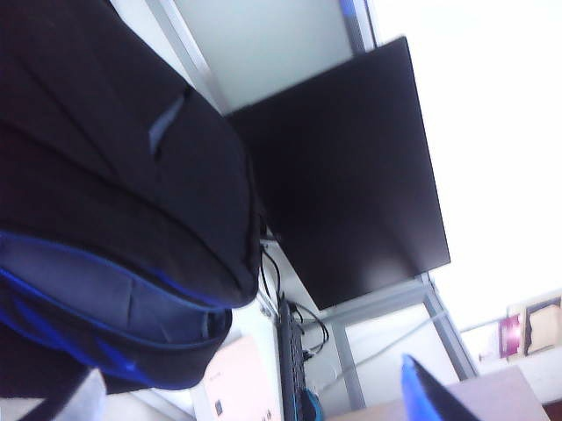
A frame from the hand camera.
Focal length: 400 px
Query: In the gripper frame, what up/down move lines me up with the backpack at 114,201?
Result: down 3.1 centimetres
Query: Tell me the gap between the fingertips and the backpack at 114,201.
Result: 17.8 centimetres
